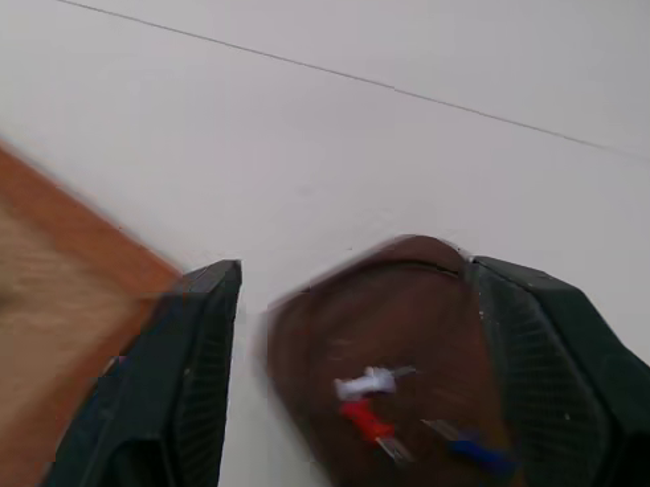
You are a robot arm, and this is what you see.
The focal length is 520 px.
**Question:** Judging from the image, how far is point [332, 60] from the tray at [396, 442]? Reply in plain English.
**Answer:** Straight line: 204 mm.

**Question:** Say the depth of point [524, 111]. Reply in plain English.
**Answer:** About 283 mm from the camera.

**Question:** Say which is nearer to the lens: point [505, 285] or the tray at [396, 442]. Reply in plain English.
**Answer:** Point [505, 285], it seems.

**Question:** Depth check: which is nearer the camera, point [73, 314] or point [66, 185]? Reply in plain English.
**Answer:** Looks like point [73, 314].

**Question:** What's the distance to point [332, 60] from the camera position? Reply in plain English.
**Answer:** About 280 mm from the camera.

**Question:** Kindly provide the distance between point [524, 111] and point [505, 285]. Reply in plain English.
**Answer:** That's roughly 226 mm.

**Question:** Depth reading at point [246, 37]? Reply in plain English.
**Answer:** 278 mm, roughly.

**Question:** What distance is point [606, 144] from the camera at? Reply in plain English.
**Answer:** Roughly 279 mm.

